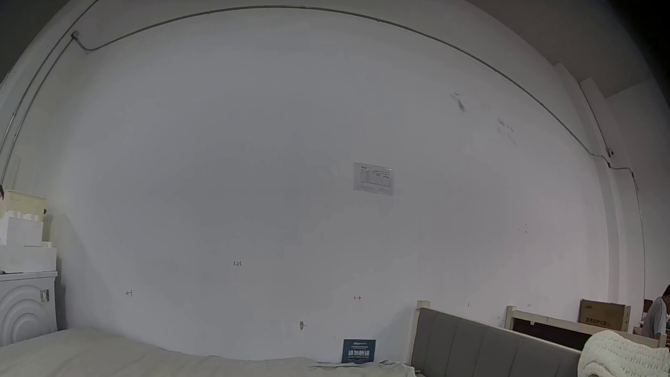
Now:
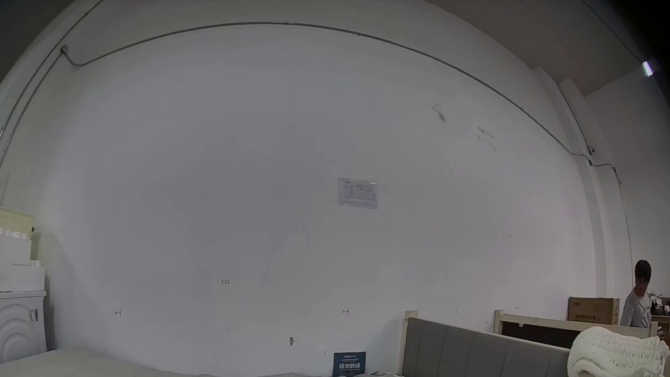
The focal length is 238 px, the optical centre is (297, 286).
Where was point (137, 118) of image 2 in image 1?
[150, 100]
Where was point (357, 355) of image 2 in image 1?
[366, 342]
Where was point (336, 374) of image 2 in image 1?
[345, 360]
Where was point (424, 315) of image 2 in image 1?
[436, 305]
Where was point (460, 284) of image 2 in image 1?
[474, 277]
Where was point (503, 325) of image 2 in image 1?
[515, 322]
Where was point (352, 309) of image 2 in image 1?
[364, 296]
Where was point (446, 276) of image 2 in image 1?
[460, 268]
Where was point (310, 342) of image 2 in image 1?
[320, 327]
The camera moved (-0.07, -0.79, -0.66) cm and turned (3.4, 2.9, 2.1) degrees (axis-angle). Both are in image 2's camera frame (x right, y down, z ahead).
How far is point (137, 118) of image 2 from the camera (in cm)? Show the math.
Match in image 1: (150, 100)
Lens distortion: too large to triangulate
Depth by eye ≈ 108.2 cm
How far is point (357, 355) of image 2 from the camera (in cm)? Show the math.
Match in image 1: (366, 342)
Lens distortion: small
Without the rotation = (366, 342) rotated by (-3.4, -2.9, -2.1) degrees = (356, 354)
Parallax in x = 356 − 357 = -1 px, too small to triangulate
Depth by eye ≈ 120.0 cm
